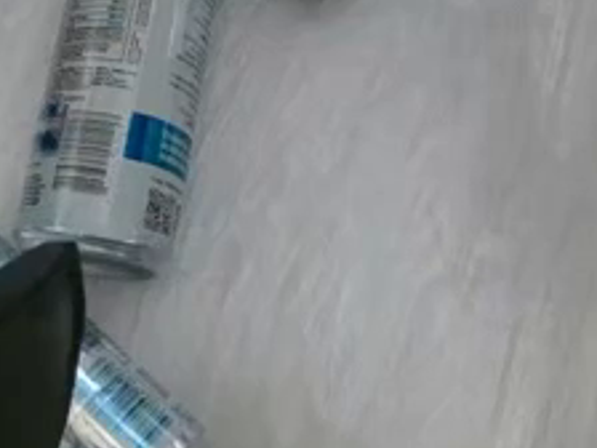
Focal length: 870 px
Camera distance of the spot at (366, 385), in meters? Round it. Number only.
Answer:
0.34
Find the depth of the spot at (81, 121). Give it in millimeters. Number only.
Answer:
297
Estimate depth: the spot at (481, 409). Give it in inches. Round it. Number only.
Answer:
13
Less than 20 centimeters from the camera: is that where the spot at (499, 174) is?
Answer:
No
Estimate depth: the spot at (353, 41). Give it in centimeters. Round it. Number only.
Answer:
37
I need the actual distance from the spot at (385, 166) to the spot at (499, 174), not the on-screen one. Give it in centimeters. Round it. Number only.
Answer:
5
